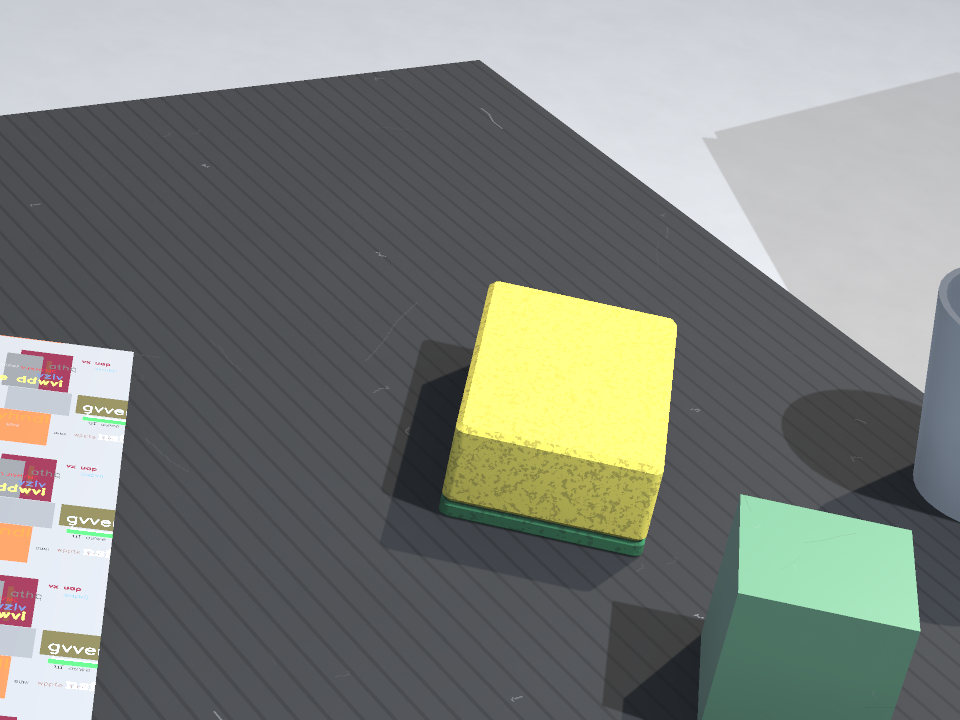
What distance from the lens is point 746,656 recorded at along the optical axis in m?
0.79

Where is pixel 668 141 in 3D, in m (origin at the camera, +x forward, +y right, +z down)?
(2.993, 0.222, -0.257)

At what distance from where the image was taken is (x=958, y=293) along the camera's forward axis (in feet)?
3.13

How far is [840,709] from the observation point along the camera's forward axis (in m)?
0.80

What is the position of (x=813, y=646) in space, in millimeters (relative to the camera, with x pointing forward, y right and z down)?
(786, 103, 89)

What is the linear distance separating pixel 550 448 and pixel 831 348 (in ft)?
0.72

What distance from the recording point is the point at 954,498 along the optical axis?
0.95 meters

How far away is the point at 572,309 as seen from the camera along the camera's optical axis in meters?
0.96

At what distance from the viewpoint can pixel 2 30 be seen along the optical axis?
9.579 feet

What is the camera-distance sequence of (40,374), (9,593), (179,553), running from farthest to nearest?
(40,374) → (179,553) → (9,593)

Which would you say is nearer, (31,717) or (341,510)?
(31,717)

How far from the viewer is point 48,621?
30.78 inches

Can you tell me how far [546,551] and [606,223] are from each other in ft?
0.86

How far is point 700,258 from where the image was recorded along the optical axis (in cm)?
110.0

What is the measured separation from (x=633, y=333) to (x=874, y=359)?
0.472ft

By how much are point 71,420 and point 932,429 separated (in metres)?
0.32

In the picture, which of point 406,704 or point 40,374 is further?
point 40,374
